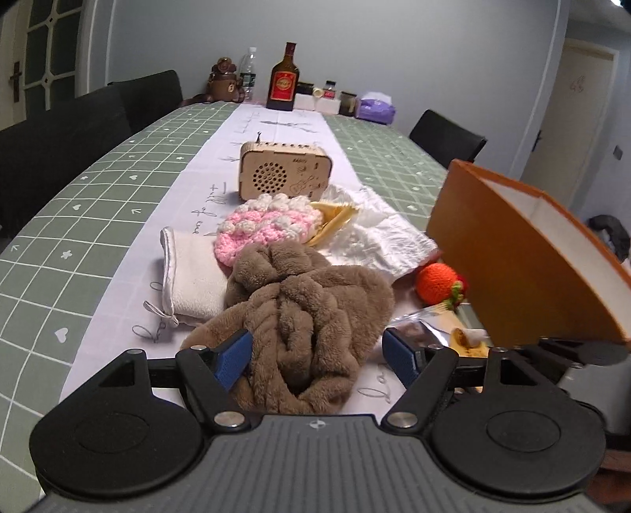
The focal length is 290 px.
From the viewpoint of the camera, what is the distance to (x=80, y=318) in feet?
0.60

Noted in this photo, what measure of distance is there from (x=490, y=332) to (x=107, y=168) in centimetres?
59.3

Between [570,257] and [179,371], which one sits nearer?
[179,371]

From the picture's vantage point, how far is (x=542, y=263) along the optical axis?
200 mm

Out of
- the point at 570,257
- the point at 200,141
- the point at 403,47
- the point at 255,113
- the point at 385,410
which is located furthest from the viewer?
the point at 403,47

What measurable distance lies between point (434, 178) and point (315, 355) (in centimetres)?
59.2

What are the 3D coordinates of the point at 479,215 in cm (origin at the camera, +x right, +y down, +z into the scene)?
(17.9, -5.3, 28.6)

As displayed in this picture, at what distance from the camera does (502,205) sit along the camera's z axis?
0.822 feet

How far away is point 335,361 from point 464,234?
0.24 m

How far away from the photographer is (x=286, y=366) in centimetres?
14.8

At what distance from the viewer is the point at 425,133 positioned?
36.93 inches

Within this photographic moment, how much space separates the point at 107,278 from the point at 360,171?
462 mm

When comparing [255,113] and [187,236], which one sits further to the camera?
[255,113]

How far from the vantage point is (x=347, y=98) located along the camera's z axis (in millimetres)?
1013

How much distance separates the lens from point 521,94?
104.2cm

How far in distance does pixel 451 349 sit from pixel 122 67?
1.41 m

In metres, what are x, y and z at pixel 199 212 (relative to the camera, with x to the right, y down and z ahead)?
(-0.138, -0.060, 0.329)

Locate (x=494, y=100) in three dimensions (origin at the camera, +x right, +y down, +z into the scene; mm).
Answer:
(859, -789, 1073)

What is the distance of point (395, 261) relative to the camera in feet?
0.81

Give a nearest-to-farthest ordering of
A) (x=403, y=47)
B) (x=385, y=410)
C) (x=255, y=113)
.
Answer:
(x=385, y=410) → (x=255, y=113) → (x=403, y=47)

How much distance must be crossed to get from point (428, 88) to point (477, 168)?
0.98 metres

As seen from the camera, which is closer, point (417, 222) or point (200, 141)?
point (417, 222)

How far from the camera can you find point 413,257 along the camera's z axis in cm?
25.4
